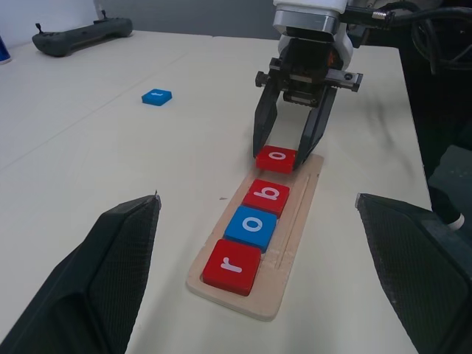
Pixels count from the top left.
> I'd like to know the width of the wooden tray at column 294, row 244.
0.060 meters
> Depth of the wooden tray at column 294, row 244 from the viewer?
0.196 meters
